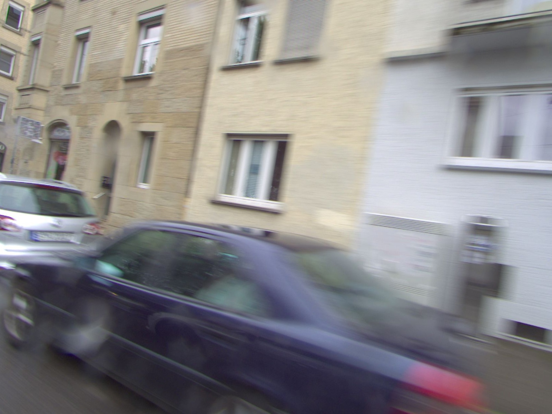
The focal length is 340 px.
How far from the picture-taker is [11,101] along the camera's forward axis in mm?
26730

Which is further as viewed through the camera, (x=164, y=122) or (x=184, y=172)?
(x=164, y=122)

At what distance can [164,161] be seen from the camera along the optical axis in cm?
944

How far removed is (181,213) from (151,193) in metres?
1.36

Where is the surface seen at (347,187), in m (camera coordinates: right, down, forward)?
(1.36, -0.35, 6.49)

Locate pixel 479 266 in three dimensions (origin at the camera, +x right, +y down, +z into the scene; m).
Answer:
(2.94, 0.83, 4.82)

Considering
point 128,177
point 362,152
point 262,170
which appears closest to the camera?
point 362,152

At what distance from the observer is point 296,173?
715 centimetres

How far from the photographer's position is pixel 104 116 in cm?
1129

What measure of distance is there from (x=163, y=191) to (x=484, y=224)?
7.58 m

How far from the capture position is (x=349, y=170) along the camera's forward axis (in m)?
6.51

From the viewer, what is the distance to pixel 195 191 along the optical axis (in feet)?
28.5

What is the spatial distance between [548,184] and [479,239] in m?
1.27

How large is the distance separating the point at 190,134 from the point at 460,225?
6.63m

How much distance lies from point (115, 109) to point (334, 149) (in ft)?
25.3

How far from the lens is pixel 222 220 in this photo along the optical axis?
8.09 metres

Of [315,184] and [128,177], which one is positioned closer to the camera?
[315,184]

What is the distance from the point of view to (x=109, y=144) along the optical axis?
1152 cm

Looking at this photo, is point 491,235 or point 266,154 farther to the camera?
point 266,154

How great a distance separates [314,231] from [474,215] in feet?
9.29

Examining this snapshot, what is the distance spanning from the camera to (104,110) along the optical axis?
11.3m

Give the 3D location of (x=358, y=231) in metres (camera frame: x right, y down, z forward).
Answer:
(1.54, 0.44, 6.27)

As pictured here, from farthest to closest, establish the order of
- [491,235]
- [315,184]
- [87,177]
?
[87,177], [315,184], [491,235]
